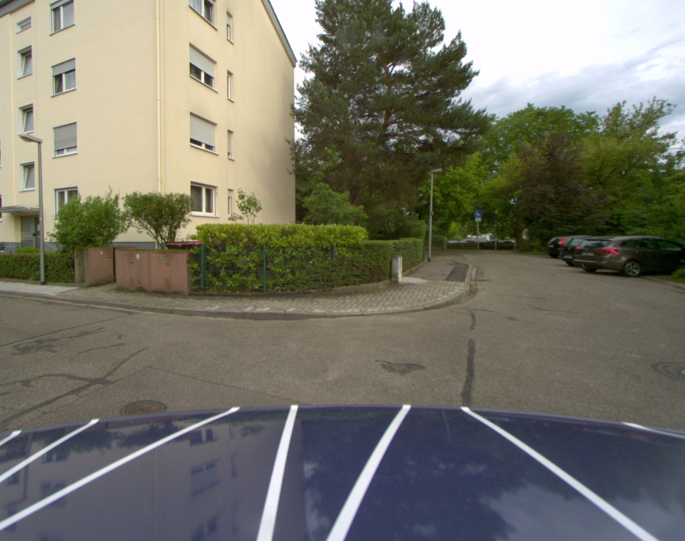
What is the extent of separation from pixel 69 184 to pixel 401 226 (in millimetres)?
15907

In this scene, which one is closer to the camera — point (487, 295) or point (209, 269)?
point (209, 269)

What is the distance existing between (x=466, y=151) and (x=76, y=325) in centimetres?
1899

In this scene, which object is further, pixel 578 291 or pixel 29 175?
pixel 29 175

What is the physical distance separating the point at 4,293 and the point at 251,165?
11081mm

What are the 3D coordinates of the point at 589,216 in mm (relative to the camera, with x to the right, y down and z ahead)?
(16671, -3879, 25505)

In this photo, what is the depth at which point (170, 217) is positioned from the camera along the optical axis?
8.03 meters

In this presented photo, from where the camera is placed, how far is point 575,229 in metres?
25.7

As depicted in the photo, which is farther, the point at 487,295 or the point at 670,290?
the point at 670,290

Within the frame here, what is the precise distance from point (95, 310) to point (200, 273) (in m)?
2.50

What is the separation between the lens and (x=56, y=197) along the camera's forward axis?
13005 millimetres

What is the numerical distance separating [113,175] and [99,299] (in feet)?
21.2

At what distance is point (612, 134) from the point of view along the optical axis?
31806 mm

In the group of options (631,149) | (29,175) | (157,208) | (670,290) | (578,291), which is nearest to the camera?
(157,208)

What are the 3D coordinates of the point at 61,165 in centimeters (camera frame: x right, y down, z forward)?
(-1237, -454, 1254)

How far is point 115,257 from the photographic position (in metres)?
8.01

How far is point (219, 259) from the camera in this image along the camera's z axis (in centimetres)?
745

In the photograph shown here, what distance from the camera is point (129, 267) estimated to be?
7.88 meters

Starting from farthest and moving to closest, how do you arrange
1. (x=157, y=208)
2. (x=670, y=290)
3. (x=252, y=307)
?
1. (x=670, y=290)
2. (x=157, y=208)
3. (x=252, y=307)

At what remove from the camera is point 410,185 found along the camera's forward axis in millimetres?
19091

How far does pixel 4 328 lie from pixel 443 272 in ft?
44.5

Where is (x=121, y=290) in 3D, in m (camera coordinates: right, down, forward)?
(-5.86, 0.54, 8.08)

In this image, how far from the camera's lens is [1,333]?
513 centimetres
